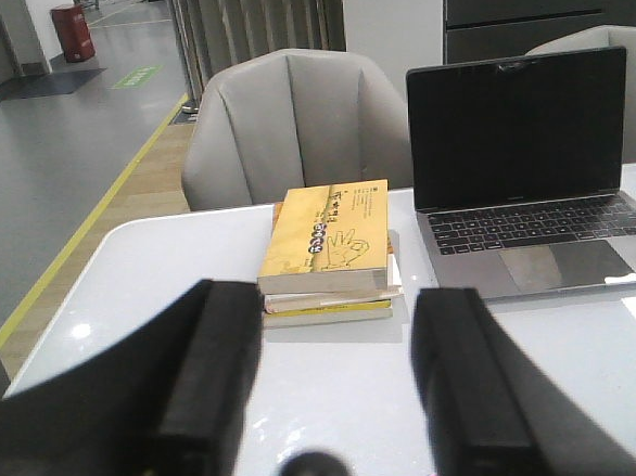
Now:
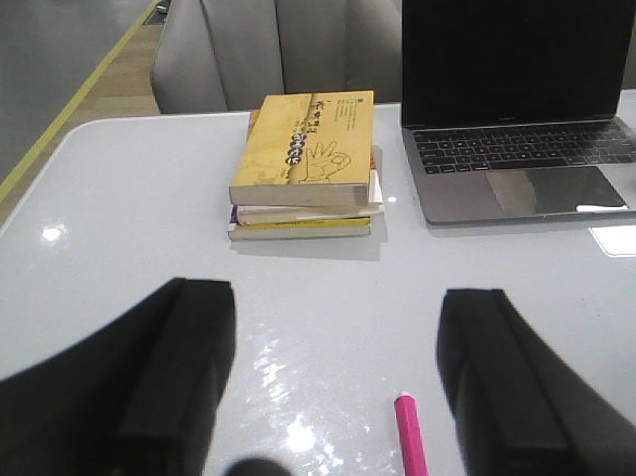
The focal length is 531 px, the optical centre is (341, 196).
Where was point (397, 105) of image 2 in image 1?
[410, 191]
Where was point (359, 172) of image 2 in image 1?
[378, 257]
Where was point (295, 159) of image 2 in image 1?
[317, 248]
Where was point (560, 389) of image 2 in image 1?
on the gripper
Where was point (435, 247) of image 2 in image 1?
hidden
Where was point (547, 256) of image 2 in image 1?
[565, 330]
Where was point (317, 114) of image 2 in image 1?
[336, 204]
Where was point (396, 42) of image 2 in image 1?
[406, 134]
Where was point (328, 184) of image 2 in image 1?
[349, 270]
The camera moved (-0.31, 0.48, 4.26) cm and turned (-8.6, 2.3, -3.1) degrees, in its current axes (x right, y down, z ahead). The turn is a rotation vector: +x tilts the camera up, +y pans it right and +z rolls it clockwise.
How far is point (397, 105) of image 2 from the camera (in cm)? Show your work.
Same point in image 1: (410, 191)
Lens distortion: small
Without the rotation = (410, 191) rotated by (8.6, -2.3, 3.1) degrees = (391, 114)
Parallax in y = 114 − 105 = 9 px, too small to triangulate
Depth ≈ 80.6 cm
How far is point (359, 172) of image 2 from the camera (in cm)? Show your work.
Same point in image 1: (378, 257)
Lens distortion: small
Without the rotation = (378, 257) rotated by (8.6, -2.3, 3.1) degrees = (355, 178)
Parallax in y = 178 − 172 = 6 px, too small to triangulate
Depth ≈ 54.5 cm
